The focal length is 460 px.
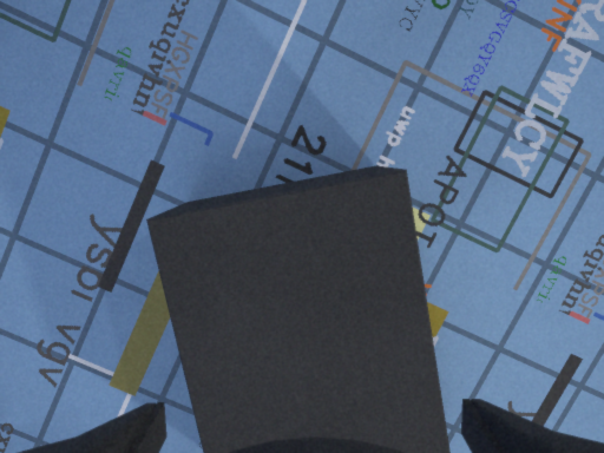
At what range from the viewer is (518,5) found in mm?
212

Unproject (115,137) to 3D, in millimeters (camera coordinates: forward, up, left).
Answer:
(218, 42, 88)

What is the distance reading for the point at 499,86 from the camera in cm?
21.7

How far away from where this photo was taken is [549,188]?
0.225 metres

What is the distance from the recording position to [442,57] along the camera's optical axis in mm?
215

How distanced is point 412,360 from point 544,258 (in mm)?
105

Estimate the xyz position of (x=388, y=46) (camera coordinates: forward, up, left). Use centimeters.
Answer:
(21.4, 8.3, -4.0)

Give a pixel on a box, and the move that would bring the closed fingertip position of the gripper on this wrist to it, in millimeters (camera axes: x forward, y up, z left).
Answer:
(303, 313), offset (36, 23, 2)

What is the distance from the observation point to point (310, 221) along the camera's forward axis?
0.161 meters

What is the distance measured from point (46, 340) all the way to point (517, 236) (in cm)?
24.0

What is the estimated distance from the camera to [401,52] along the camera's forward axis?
0.214 m

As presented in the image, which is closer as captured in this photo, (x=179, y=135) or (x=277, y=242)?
(x=277, y=242)

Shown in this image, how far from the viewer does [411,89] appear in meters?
0.217

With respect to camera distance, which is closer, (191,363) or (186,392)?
(191,363)

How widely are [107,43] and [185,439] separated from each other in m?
0.199

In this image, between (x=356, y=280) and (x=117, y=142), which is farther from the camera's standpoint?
(x=117, y=142)

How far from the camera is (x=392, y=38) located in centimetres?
21.3

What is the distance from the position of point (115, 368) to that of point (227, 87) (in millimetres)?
151
